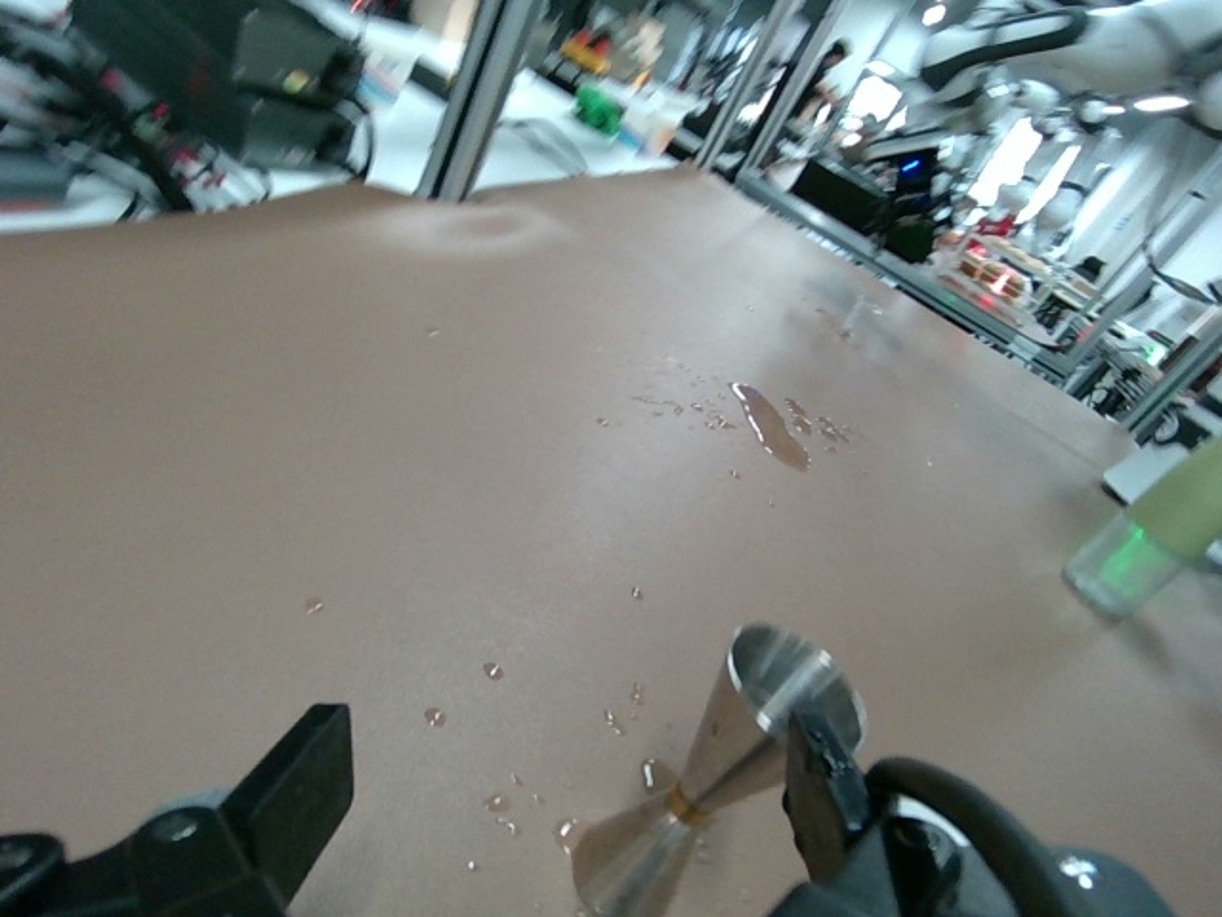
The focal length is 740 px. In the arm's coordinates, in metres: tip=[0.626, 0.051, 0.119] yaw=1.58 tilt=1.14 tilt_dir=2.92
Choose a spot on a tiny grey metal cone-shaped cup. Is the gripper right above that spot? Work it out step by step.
Tiny grey metal cone-shaped cup: at (631, 858)
Going straight down, the gripper lands: below the image
Offset right in the image: about 0.074 m
Offset up in the image: about 0.053 m
Image right, in the arm's axes = (cos(yaw), sin(yaw)) = (cos(1.58), sin(1.58)) = (-0.009, 1.000)
Image up, in the arm's axes = (-sin(yaw), cos(yaw)) = (-1.000, -0.009)
Move = offset right * image right + offset up * image up = 0.074 * (-0.009, 1.000) + 0.053 * (-1.000, -0.009) = (-0.054, 0.074) m
Target = tip + move = (0.626, 0.051) + (-0.054, 0.074) = (0.572, 0.125) m
Distance to move = sqrt((-0.054)^2 + 0.074^2) = 0.092 m
Lined up (within 0.02 m)? 0.092 >= 0.02, so no
